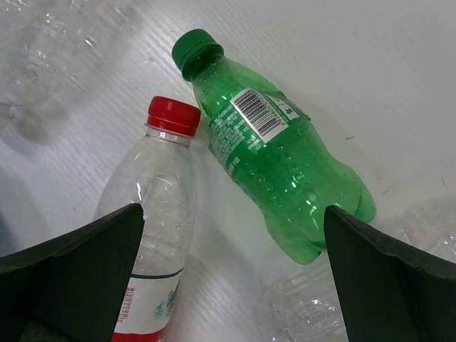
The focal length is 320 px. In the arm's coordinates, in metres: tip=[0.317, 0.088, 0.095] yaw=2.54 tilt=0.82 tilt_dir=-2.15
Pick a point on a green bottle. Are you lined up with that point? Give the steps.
Green bottle: pixel (267, 145)
Spot straight below the gripper: (240, 192)
Error right in the picture ≈ 0.017 m
Error up in the picture ≈ 0.031 m
Picture right, in the arm's axes = (cos(yaw), sin(yaw)) = (cos(2.54), sin(2.54)) = (-0.824, 0.566)
Picture up, in the arm's axes = (-sin(yaw), cos(yaw)) = (-0.566, -0.824)
Move = error right × picture right + error up × picture up = 0.017 × (-0.824, 0.566) + 0.031 × (-0.566, -0.824) = (-0.032, -0.016) m
Target = tip + move = (0.317, 0.088) + (-0.032, -0.016) = (0.285, 0.072) m
Length of the move = √((-0.032)² + (-0.016)²) = 0.036 m
Lined up (within 0.02 m)? 0.036 ≥ 0.02, so no
